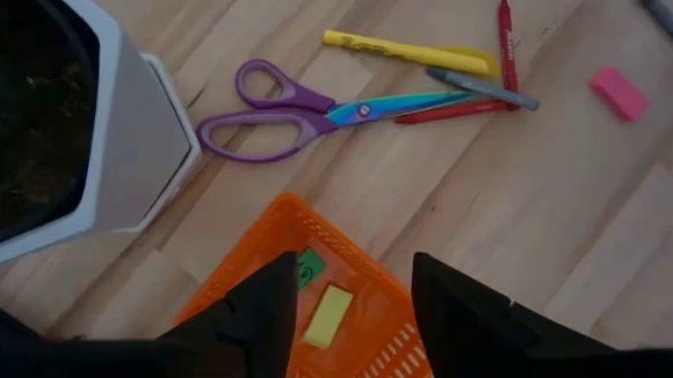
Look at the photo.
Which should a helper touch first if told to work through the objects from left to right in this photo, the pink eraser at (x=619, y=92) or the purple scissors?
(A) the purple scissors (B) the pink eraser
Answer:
A
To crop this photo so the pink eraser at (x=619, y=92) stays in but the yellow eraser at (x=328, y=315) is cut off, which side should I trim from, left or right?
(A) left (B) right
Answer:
A
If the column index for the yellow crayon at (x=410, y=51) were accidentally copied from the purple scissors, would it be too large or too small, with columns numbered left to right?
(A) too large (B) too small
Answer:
B
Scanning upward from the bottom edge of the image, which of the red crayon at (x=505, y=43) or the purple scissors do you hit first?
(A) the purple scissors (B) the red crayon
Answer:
A
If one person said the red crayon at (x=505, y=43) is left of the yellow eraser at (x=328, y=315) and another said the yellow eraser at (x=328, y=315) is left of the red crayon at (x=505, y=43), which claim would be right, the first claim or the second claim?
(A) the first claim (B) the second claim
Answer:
B
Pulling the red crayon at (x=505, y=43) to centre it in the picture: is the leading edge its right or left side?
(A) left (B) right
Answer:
A
